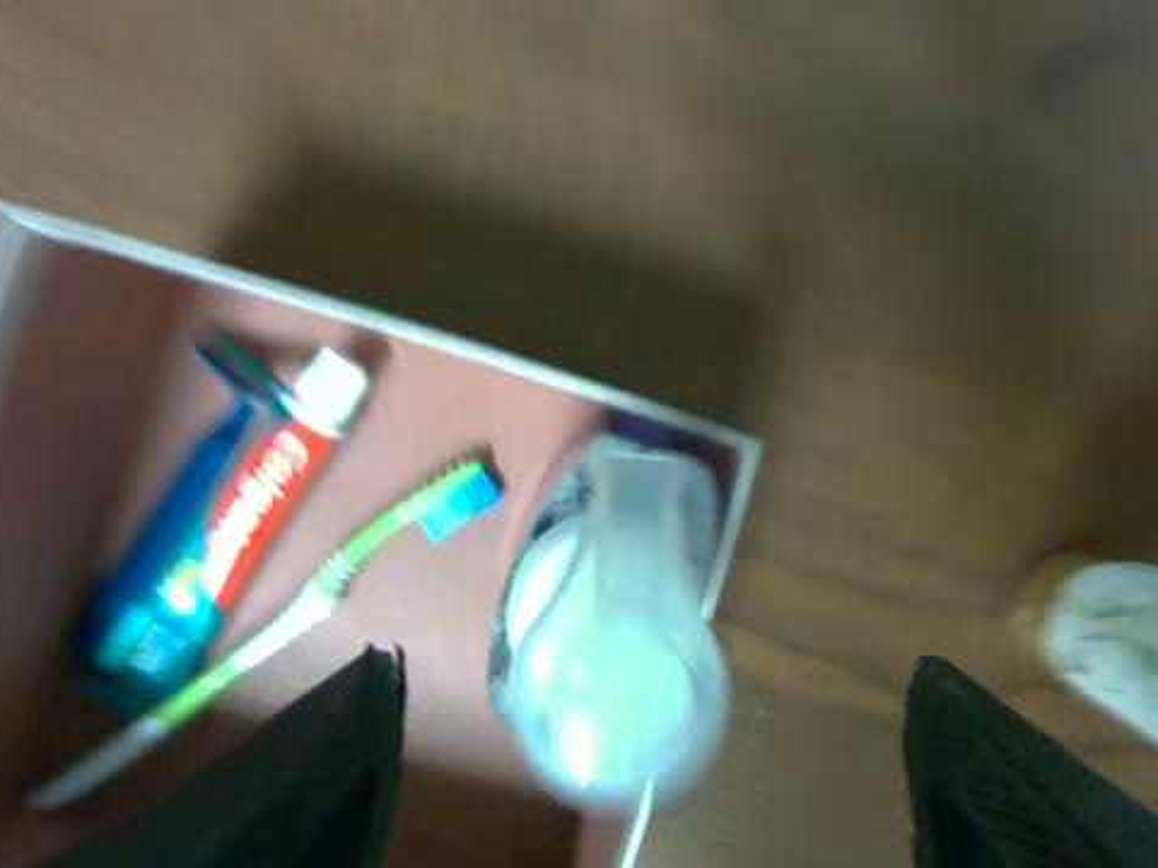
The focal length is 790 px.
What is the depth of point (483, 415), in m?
0.28
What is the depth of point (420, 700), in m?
0.28
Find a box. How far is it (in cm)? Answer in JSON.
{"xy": [66, 399], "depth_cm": 22.3}
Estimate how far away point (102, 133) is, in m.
0.27
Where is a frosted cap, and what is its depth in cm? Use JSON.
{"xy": [334, 382], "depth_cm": 26.1}
